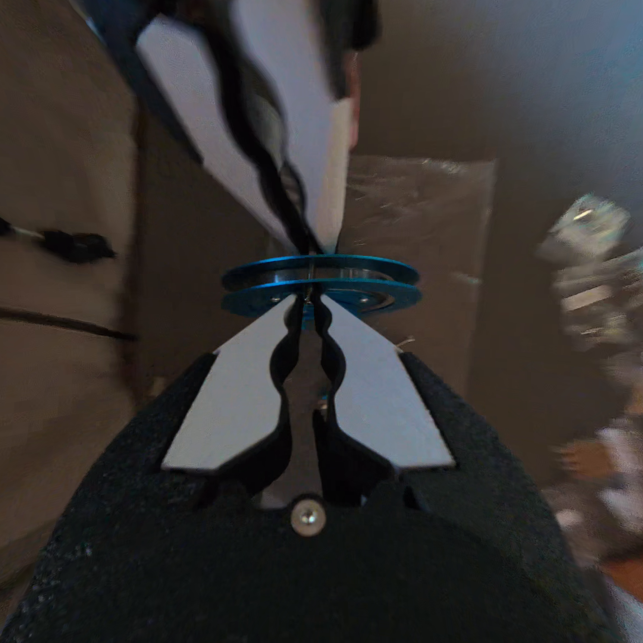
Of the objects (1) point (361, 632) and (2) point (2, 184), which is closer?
(1) point (361, 632)

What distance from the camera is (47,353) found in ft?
0.676

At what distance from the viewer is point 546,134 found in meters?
0.251

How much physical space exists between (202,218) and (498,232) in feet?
0.821

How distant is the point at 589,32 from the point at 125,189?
411mm

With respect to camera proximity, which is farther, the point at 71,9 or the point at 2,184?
the point at 71,9

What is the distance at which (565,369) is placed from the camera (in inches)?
9.25

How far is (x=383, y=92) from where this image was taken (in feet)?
0.869

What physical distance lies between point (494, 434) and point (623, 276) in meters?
0.257

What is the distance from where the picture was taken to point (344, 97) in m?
0.100

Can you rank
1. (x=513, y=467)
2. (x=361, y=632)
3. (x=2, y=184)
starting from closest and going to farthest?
(x=361, y=632) → (x=513, y=467) → (x=2, y=184)

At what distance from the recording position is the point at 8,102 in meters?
0.188

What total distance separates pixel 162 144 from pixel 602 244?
14.78 inches

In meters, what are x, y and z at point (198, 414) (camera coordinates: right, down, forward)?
(-0.031, 0.023, 0.073)

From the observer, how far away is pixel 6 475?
6.93 inches

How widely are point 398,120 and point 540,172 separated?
12.2 cm

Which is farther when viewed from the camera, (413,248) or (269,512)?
(413,248)

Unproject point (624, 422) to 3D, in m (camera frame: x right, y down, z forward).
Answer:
(0.220, 0.074, 0.228)

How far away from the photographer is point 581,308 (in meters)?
0.237

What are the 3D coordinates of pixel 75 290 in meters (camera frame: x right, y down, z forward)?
(-0.192, -0.024, 0.226)

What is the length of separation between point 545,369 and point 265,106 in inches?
10.19

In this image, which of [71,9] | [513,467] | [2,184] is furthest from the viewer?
[71,9]

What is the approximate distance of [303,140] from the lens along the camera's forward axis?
109 mm
